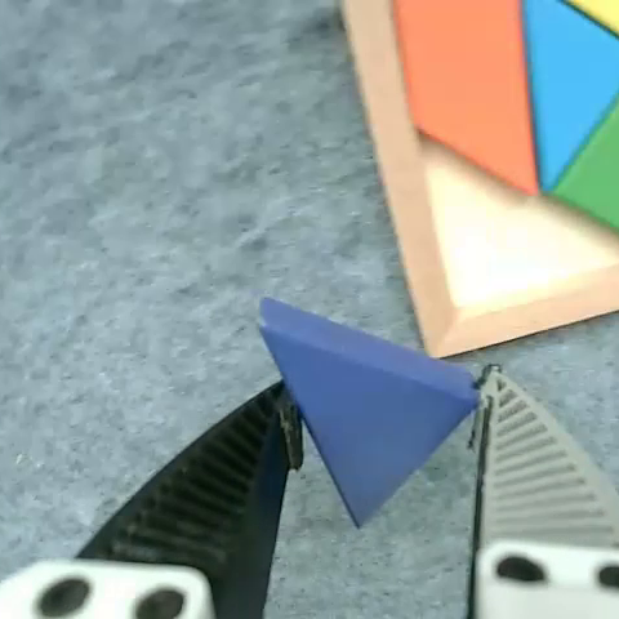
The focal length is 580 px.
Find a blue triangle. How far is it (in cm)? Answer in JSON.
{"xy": [381, 402], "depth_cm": 11.6}
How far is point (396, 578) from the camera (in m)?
0.200
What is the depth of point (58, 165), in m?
0.150
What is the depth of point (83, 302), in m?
0.166
